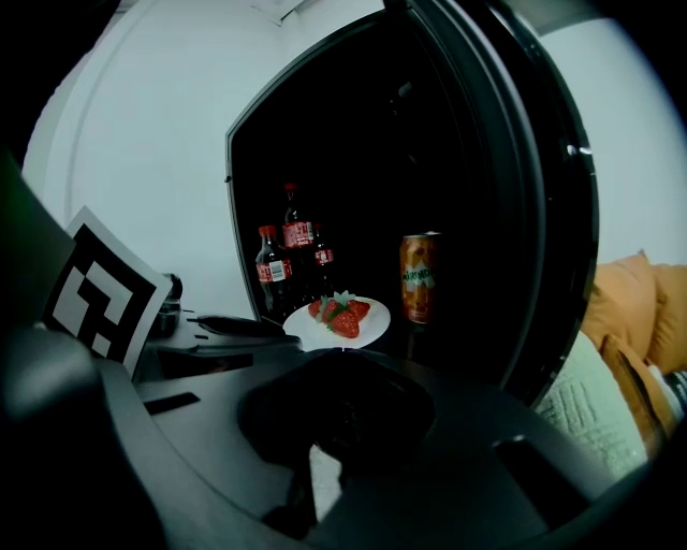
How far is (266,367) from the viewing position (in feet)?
0.230

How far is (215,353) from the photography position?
0.077m

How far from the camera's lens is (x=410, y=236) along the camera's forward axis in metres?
0.132

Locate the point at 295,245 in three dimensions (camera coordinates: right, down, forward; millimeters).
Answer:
(-66, -37, 213)

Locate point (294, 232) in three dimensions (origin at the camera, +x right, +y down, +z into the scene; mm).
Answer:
(-67, -55, 210)

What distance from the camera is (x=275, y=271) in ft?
0.619

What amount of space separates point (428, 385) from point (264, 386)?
7.0cm

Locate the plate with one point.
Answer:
(310, 332)

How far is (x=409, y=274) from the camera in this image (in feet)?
0.442

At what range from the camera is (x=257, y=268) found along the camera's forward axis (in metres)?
0.191

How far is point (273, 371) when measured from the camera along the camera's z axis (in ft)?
0.224

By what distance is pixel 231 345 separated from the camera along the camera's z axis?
89 millimetres
